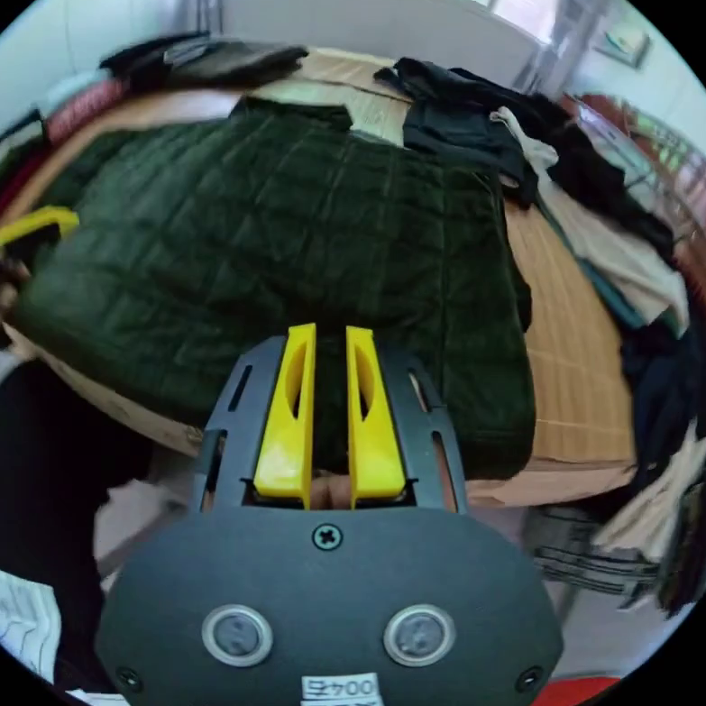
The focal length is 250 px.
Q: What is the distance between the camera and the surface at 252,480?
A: Close to 6.1 cm.
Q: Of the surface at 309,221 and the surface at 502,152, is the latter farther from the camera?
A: yes
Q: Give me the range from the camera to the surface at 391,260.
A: I'd say 19.3 cm.
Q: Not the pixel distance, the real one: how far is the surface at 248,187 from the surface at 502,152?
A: 48.8 cm or so.
